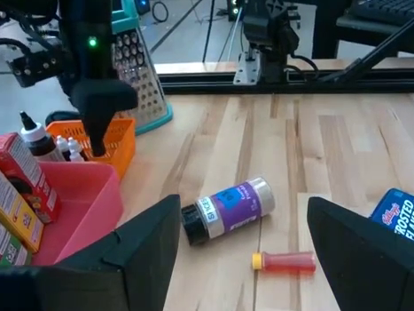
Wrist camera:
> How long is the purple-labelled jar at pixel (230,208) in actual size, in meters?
about 0.108 m
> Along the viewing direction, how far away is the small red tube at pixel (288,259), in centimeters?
about 29.9 cm
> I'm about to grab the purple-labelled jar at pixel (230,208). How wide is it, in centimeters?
about 4.7 cm
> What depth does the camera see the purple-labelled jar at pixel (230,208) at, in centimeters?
about 32.3 cm
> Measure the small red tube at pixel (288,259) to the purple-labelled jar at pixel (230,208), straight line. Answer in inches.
about 3.2 in
